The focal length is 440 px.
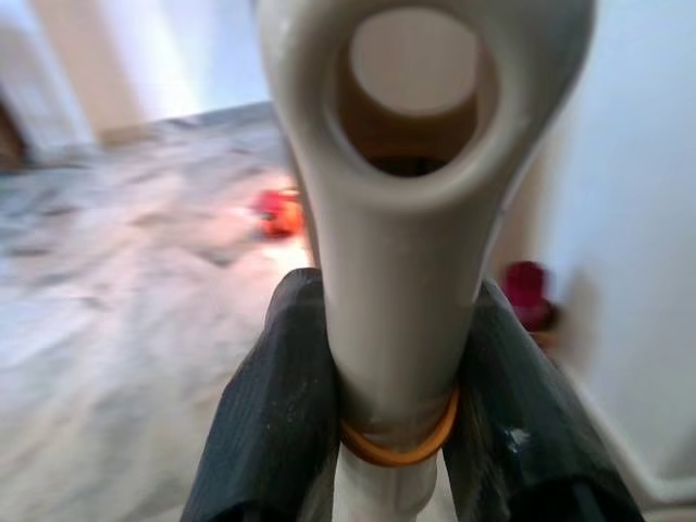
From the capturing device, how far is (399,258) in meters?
0.063

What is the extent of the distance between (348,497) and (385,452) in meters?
0.027

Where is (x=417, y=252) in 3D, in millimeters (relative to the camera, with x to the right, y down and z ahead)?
(9, -1, 62)

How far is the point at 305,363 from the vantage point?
0.063 m

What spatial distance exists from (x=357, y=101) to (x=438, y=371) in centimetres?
4.4

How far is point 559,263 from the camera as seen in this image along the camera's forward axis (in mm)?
838

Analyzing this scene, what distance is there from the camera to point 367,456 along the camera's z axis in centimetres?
7.0

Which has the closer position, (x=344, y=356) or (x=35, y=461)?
(x=344, y=356)

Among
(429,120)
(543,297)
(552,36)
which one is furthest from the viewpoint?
(543,297)

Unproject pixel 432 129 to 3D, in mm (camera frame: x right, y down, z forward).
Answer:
(13, -21, 72)

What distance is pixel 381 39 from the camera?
0.071 metres

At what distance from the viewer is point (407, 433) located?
68 mm

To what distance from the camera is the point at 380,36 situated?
0.231 feet

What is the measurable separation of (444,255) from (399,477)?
0.142 ft

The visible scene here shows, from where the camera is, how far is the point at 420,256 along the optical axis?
6.3cm

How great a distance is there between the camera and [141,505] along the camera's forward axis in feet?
2.659

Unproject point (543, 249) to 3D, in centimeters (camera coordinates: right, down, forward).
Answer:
(37.8, -1.9, 87.2)

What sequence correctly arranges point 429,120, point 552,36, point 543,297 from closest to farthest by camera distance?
point 552,36 < point 429,120 < point 543,297

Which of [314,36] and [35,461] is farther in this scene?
[35,461]

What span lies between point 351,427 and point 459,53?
0.201 ft

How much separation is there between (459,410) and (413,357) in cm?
1.7

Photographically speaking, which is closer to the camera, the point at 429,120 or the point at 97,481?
the point at 429,120
